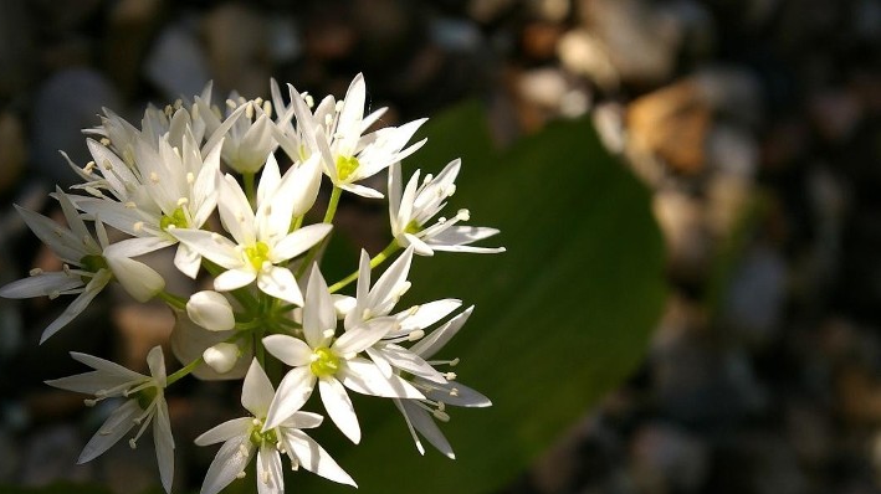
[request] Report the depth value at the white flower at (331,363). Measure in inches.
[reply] ~6.1 inches
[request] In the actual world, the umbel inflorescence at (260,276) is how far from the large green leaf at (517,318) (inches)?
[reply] ~2.4 inches
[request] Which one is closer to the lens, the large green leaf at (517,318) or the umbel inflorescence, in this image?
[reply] The umbel inflorescence
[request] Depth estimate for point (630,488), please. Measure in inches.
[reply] ~10.4 inches
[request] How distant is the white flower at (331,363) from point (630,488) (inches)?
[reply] ~4.8 inches
